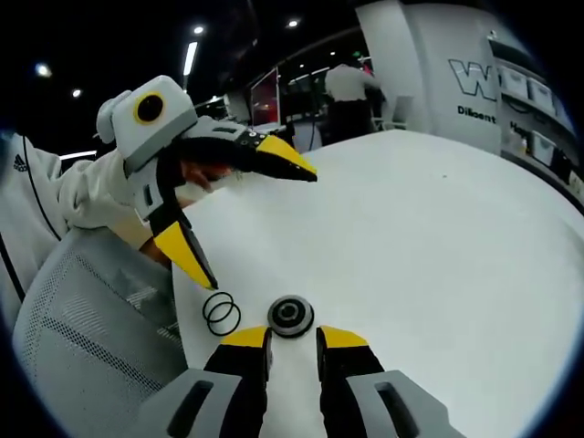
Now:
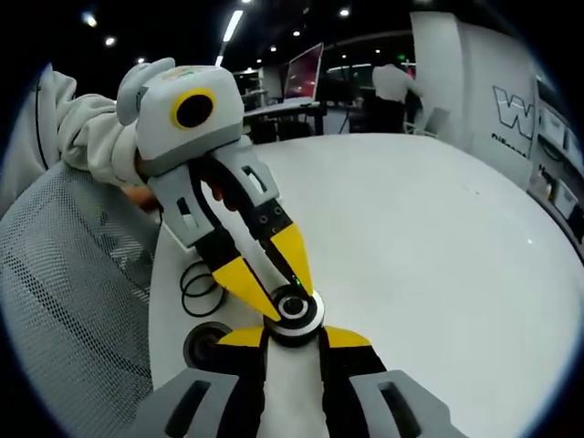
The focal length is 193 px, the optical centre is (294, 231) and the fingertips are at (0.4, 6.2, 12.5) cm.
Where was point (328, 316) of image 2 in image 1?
[322, 317]
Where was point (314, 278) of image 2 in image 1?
[303, 285]
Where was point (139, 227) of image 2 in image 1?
[150, 272]
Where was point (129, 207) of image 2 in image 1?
[136, 255]
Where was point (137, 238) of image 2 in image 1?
[150, 283]
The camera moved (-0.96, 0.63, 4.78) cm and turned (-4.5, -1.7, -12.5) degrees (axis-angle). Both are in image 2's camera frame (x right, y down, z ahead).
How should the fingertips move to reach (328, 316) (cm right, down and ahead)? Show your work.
Same point in image 1: (322, 317)
Lens distortion: too large to triangulate
Depth by eye ~ 13.3 cm
Right of the camera ~ 2.6 cm
Down from the camera ~ 6.3 cm
Offset = (right, down, depth) - fingertips = (2.6, 6.3, 13.3) - (0.4, 6.2, 12.5) = (2.2, 0.1, 0.8) cm
If I closed now, would that point be between the fingertips? maybe
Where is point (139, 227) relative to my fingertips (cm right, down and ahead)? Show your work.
Same point in image 1: (150, 272)
Lens distortion: too large to triangulate
Depth by eye ~ 20.9 cm
Right of the camera ~ -22.1 cm
Down from the camera ~ -0.6 cm
Offset = (right, down, depth) - fingertips = (-22.1, -0.6, 20.9) - (0.4, 6.2, 12.5) = (-22.5, -6.8, 8.4) cm
If I closed now, would that point be between the fingertips? no
